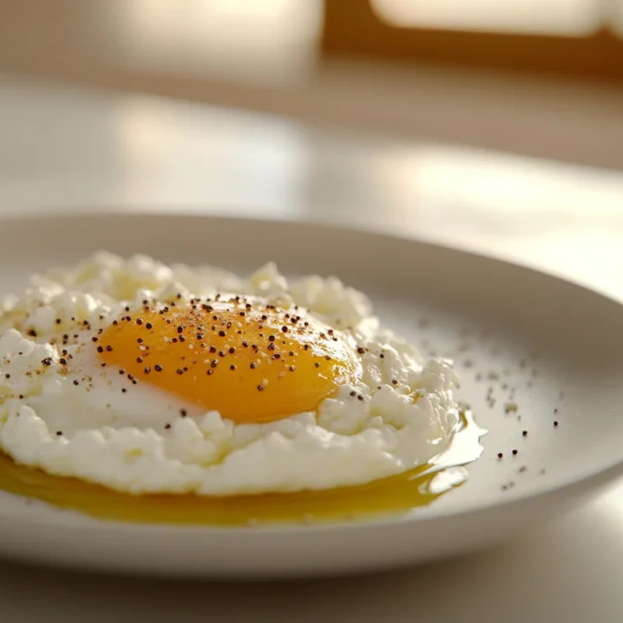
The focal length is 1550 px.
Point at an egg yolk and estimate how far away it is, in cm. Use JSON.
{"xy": [231, 356], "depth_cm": 30.0}
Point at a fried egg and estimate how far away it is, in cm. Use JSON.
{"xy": [199, 379], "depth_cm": 29.5}
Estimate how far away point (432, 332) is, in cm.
36.7
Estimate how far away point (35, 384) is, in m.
0.300
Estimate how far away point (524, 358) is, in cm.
34.6
